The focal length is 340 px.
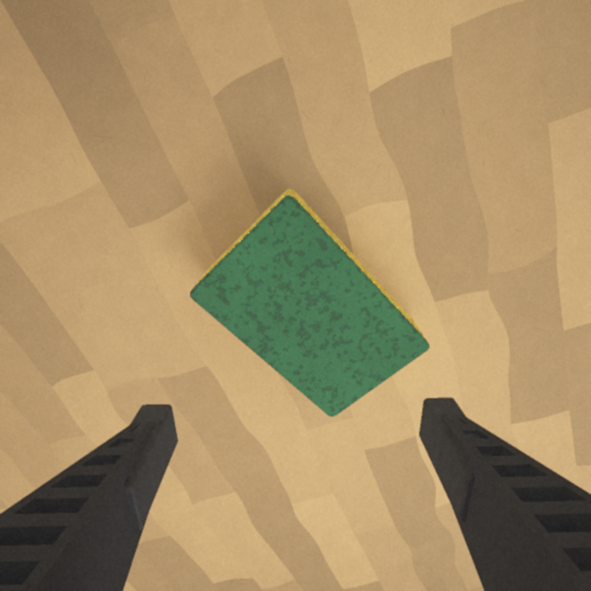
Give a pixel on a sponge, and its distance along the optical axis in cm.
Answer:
[309, 307], 16.0 cm

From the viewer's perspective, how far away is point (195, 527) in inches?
10.59

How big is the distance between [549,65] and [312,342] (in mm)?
159

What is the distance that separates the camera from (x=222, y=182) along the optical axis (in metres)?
0.168

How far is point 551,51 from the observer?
0.479 ft

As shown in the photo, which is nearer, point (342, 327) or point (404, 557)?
point (342, 327)

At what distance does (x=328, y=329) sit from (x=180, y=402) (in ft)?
0.388

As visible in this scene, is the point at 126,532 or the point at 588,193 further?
the point at 588,193

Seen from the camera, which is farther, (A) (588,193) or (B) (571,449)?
(B) (571,449)

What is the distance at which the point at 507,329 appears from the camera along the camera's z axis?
198 millimetres

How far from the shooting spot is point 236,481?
249 mm

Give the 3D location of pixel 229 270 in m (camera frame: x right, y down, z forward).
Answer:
(-0.029, -0.011, 0.153)

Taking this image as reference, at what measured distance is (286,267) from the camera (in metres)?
0.152

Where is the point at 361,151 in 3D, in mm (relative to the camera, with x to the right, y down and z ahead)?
(31, -68, 162)

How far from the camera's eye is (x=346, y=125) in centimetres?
15.8

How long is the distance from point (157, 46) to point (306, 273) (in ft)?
0.379

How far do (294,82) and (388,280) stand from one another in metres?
0.105

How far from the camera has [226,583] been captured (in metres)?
0.298
